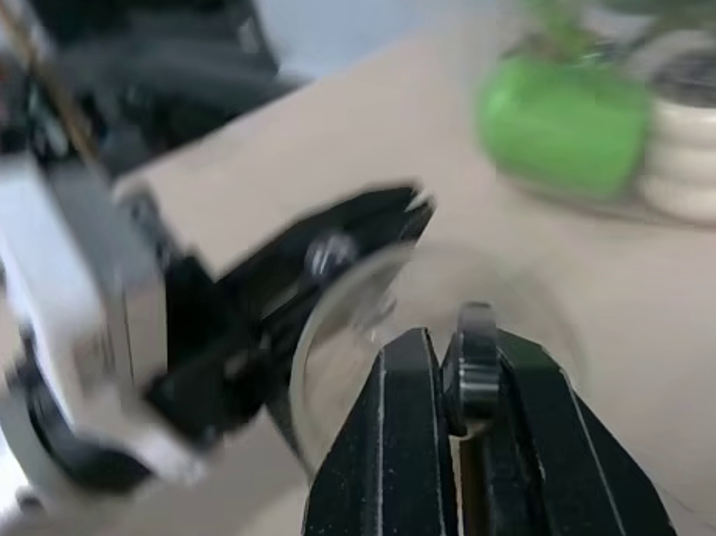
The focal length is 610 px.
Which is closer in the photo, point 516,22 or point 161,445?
point 161,445

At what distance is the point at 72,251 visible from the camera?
5.51 inches

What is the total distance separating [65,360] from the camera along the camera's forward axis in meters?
0.136

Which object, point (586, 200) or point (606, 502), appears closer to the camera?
point (606, 502)

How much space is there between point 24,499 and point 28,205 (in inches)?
4.33

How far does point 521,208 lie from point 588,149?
3.38 inches

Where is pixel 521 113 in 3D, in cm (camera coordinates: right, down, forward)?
(8.8, -8.3, 33.0)

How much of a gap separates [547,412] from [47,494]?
7.40 inches

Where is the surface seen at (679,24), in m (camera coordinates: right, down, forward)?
(0.149, -0.113, 0.279)

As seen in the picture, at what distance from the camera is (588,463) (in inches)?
2.48

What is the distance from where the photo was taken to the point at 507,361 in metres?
0.080

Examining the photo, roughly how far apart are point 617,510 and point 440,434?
0.77 inches

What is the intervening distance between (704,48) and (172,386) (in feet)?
0.923

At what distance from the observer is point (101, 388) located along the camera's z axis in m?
0.154

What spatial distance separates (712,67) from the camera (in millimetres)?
292

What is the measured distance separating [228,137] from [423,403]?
61.0 centimetres

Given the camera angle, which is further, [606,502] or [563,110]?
[563,110]

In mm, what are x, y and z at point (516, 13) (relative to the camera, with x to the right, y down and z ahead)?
(82, -131, 316)

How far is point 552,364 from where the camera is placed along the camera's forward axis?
79 millimetres

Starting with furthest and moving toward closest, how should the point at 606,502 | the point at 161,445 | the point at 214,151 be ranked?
the point at 214,151
the point at 161,445
the point at 606,502

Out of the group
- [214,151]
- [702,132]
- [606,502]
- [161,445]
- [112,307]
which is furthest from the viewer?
[214,151]

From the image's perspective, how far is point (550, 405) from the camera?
71 millimetres

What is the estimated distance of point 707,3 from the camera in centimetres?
26.9
